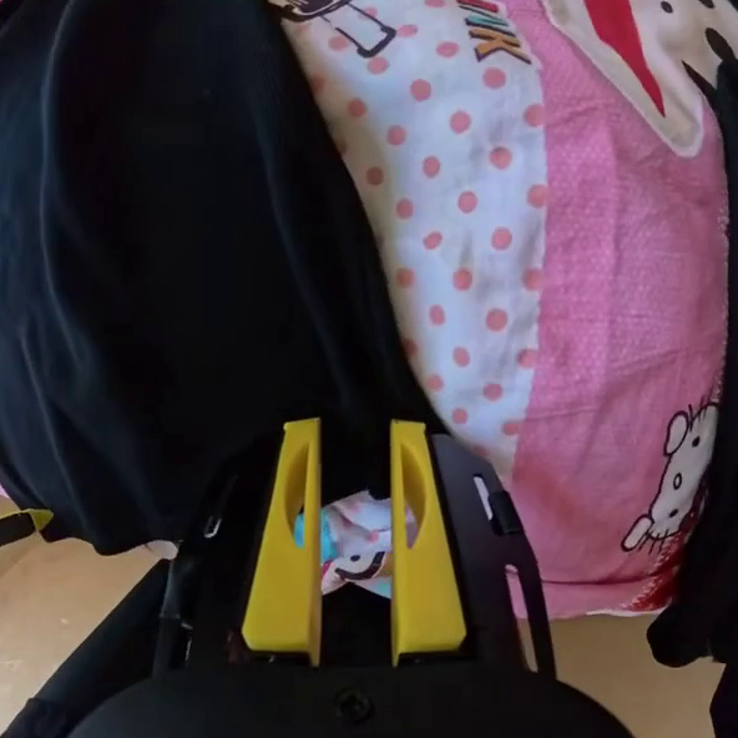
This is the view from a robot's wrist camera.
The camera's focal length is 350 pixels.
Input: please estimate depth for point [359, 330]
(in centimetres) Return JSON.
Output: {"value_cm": 13}
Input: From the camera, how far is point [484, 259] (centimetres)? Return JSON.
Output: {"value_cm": 11}
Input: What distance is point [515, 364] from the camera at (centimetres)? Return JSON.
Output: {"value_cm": 12}
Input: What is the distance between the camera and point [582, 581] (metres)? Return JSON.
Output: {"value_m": 0.13}
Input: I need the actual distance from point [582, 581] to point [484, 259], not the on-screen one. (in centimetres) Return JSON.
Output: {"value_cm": 15}
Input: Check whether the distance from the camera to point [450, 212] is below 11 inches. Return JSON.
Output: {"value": true}
